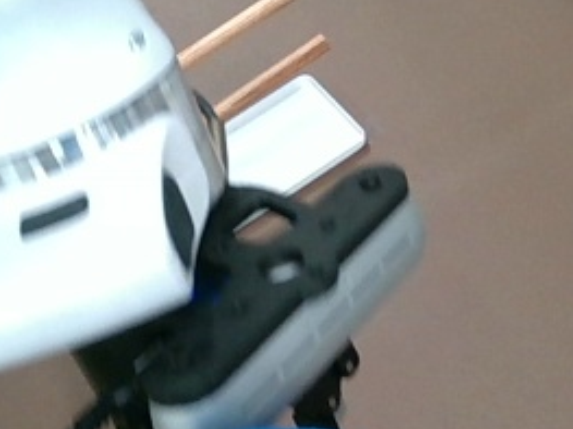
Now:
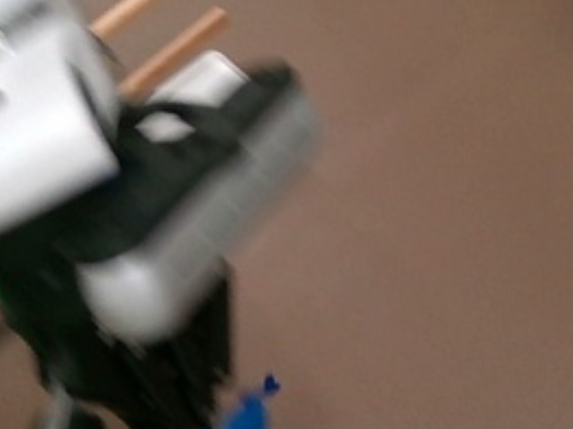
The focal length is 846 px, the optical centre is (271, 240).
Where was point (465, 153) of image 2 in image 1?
[555, 196]
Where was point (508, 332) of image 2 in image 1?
out of view
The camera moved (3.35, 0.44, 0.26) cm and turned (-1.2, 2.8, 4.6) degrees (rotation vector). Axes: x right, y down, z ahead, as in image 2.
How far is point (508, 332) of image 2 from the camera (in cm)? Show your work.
In image 1: out of view, so can't triangulate
Estimated depth ~ 58.2 cm
